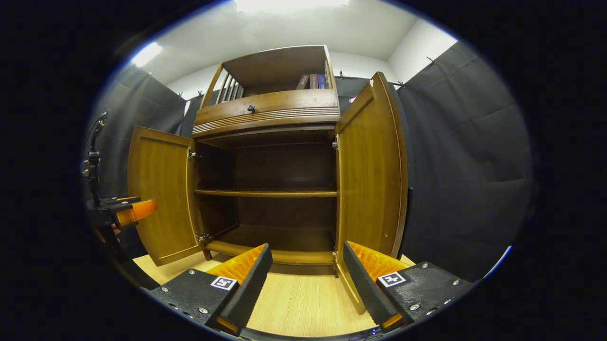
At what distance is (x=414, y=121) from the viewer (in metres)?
0.888

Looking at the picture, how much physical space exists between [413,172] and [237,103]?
3.947ft

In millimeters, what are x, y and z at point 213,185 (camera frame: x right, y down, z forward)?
(-457, 67, 659)

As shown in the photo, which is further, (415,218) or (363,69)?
(363,69)

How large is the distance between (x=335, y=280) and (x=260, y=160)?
803 millimetres

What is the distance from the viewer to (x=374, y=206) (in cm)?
22.4

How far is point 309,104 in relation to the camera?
0.470 m

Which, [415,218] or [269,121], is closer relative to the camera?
[269,121]

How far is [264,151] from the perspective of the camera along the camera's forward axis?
86.3 centimetres

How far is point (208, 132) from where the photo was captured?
499mm

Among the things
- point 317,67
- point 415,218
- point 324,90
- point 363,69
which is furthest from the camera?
point 363,69

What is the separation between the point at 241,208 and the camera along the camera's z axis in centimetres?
89.0

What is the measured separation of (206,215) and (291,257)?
17.74 inches

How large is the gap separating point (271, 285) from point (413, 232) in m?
1.071

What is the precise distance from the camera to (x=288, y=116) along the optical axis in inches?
18.64

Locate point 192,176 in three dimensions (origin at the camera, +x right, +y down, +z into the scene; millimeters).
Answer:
(-478, 13, 517)

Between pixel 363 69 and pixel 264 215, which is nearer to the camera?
pixel 264 215

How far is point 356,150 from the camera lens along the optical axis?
310mm

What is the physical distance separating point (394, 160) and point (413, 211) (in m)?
1.097

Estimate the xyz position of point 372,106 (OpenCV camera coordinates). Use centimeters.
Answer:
(11.0, -12.4, 20.5)

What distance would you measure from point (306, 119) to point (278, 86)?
690 mm

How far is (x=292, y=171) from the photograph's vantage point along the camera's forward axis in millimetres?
850

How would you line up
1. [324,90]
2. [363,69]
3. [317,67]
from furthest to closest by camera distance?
[363,69] > [317,67] > [324,90]
